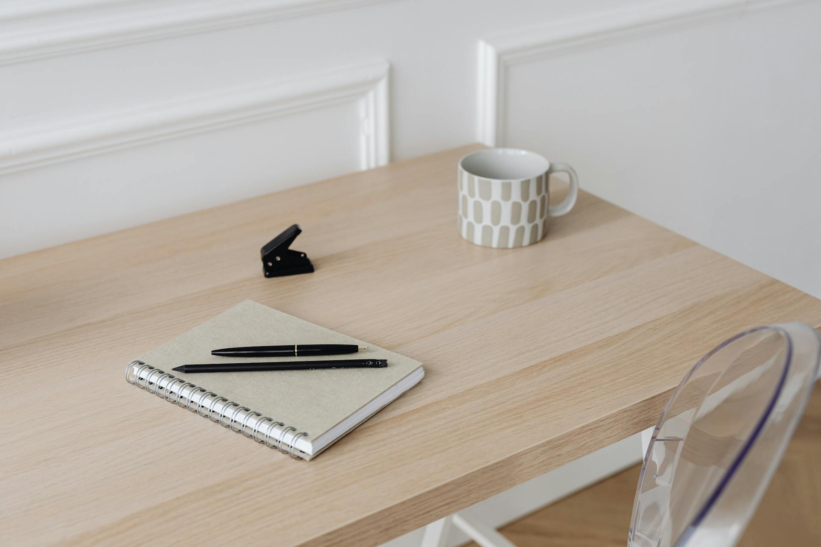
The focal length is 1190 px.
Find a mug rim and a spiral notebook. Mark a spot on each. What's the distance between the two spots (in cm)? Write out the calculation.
Mug rim: pixel (503, 151), depth: about 116.0 cm
Spiral notebook: pixel (273, 394), depth: about 88.1 cm
Gap across the image: about 28.5 cm
Depth gap = 116.0 - 88.1 = 27.9 cm
Total distance = sqrt(gap across the image^2 + depth gap^2) = sqrt(28.5^2 + 27.9^2) = 39.9 cm
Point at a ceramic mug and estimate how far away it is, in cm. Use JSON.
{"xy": [508, 197], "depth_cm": 107.6}
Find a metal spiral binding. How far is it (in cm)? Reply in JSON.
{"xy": [209, 407], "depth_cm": 87.0}
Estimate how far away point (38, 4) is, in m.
1.050
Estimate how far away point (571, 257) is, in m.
1.080
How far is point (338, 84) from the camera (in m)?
1.239
